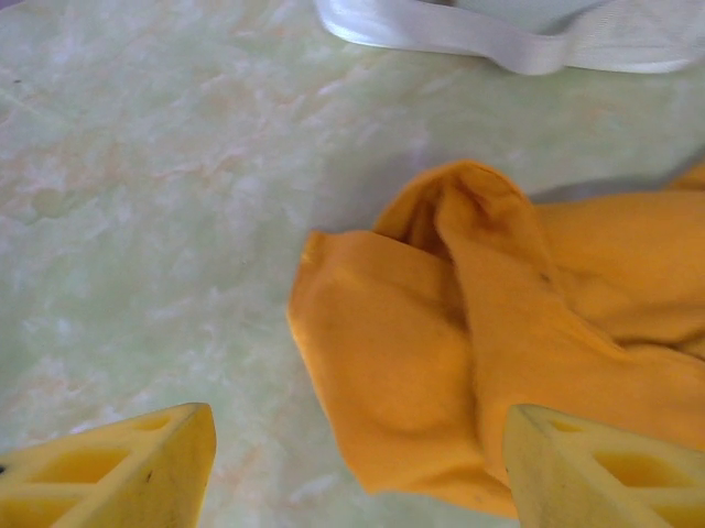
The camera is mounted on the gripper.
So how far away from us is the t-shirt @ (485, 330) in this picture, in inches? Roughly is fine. Roughly 7 in.
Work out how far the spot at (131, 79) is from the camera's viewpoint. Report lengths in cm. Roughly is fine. The spot at (131, 79) sits about 34 cm away.
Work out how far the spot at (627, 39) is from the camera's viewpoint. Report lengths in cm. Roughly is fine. The spot at (627, 39) sits about 22 cm away.
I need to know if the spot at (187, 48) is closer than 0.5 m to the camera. Yes.
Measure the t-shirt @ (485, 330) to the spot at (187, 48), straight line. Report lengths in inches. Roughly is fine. It's about 12 in.
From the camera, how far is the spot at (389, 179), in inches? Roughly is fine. Approximately 11 in.
